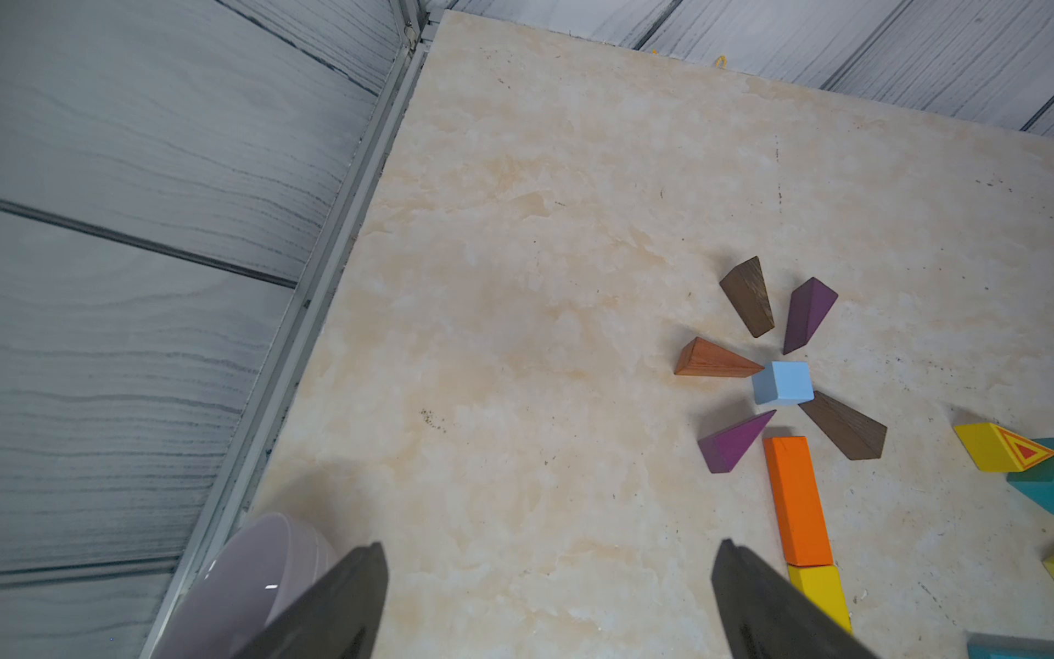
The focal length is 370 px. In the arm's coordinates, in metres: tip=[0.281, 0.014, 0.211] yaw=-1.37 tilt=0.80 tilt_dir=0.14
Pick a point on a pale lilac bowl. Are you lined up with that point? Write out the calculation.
Pale lilac bowl: pixel (257, 575)
Where the gripper would land, going straight down: (524, 509)
Error right in the picture ≈ -0.182 m
Error up in the picture ≈ -0.037 m
Picture right, in the arm's axes = (cos(yaw), sin(yaw)) = (cos(-1.37), sin(-1.37)) = (0.199, -0.980)
Picture up, in the arm's axes = (-sin(yaw), cos(yaw)) = (0.980, 0.199)
Move = error right × picture right + error up × picture up = -0.182 × (0.199, -0.980) + (-0.037) × (0.980, 0.199) = (-0.072, 0.171) m
Target = tip + move = (0.281, 0.014) + (-0.072, 0.171) = (0.209, 0.185) m
Length of the move = √((-0.072)² + 0.171²) = 0.186 m
Lined up (within 0.02 m)? 0.186 ≥ 0.02, so no
